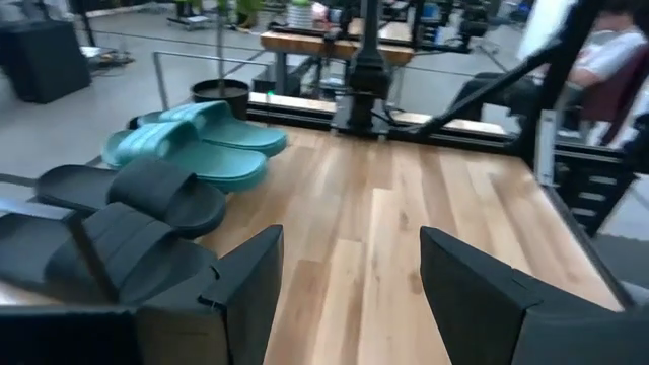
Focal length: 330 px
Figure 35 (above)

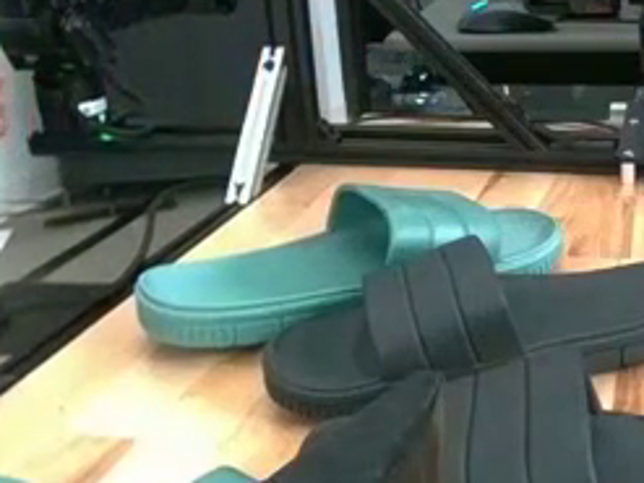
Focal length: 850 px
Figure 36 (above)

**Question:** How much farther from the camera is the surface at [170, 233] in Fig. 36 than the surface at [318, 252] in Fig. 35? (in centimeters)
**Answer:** 23.2

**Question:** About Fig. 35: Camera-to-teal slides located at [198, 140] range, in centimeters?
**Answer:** 54.2

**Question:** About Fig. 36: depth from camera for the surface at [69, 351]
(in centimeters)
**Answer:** 52.4

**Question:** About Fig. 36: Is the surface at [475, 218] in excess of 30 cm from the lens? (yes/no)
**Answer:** Yes.

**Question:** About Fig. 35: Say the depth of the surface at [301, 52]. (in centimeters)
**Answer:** 186.2

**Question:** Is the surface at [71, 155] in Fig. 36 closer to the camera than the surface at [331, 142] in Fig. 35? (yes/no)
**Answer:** No.

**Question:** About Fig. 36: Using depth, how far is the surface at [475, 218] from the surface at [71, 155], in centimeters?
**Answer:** 51.6

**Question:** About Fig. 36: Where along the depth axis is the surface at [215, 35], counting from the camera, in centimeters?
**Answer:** 84.7

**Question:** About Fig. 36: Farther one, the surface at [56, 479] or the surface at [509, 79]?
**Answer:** surface at [509, 79]

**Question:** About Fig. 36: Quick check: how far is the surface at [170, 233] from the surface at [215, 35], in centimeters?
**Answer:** 24.3

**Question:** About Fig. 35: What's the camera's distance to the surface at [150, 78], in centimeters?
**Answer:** 392.0

